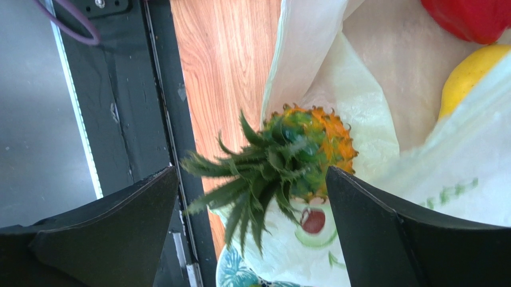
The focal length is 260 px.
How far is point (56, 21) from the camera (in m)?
0.330
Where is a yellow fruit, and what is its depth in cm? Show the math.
Location: (468, 71)
Edge pixels: (456, 66), (476, 85)
Apparent size = √((476 − 456)² + (85 − 66)²) = 28 px
True size ≈ 2.9 cm
Distance from the camera = focal length × true size / apparent size = 260 × 2.9 / 28 = 26.9 cm
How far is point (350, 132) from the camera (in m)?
0.312
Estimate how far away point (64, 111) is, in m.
0.364
